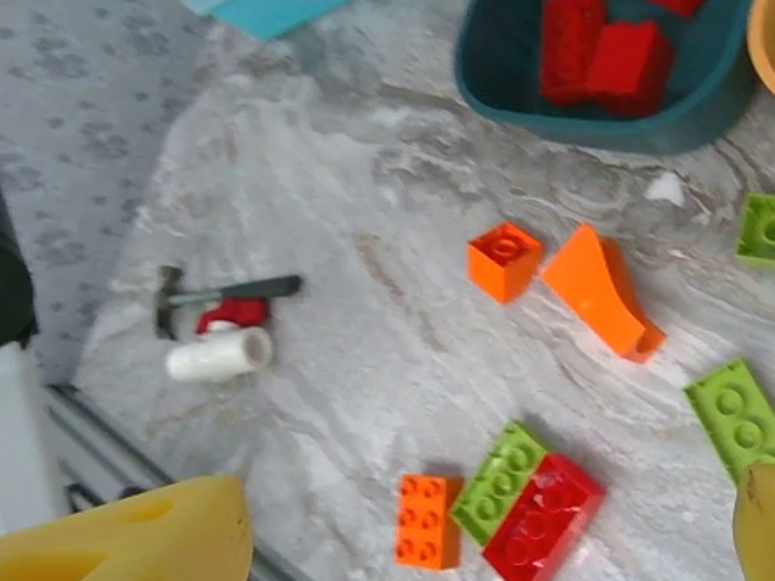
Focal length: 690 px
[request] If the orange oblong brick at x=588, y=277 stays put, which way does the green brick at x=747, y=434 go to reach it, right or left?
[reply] left
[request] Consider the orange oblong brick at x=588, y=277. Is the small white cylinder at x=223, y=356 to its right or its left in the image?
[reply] left
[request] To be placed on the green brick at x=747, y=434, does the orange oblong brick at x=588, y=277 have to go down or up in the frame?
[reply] down
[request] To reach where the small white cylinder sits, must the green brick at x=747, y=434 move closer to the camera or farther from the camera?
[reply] farther
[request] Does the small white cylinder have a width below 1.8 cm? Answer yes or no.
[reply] no
